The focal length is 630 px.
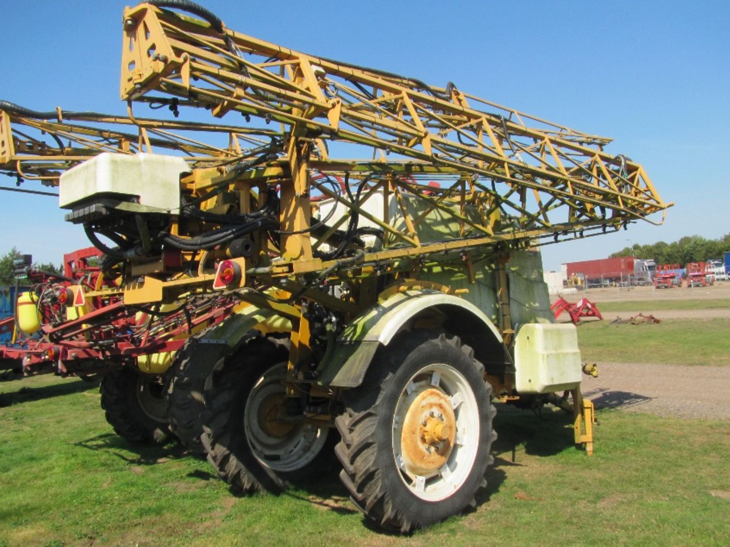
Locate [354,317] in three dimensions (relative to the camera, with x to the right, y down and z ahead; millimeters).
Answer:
(-97, 423, 6025)

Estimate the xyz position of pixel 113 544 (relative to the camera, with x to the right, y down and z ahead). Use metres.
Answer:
(-1.99, 2.16, 5.05)

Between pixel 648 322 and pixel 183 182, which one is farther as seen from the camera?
pixel 648 322

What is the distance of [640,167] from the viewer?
27.2 feet

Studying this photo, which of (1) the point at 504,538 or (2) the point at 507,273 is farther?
(2) the point at 507,273

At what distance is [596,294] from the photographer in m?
47.3

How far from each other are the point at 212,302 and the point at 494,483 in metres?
3.96

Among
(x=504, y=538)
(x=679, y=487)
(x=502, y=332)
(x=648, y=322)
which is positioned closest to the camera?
(x=504, y=538)

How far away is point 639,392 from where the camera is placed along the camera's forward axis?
34.7 ft

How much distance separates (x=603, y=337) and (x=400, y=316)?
16.8 m

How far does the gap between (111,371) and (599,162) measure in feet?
22.2

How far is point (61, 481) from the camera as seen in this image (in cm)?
702

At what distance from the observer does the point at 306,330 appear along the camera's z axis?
574 cm

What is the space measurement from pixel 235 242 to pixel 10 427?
28.3 ft

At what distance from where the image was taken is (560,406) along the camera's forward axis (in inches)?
315

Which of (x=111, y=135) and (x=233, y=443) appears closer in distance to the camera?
(x=233, y=443)

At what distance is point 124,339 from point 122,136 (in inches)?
97.6

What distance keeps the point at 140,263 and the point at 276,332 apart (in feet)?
5.46

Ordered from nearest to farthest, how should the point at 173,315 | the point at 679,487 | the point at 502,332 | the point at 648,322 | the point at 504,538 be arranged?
the point at 504,538
the point at 679,487
the point at 502,332
the point at 173,315
the point at 648,322

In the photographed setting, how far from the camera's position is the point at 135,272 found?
17.4 feet

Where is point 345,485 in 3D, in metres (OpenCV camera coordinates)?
(-0.14, 1.56, 4.63)

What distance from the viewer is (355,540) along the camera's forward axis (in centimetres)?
475

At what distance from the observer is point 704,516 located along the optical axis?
4.75 metres
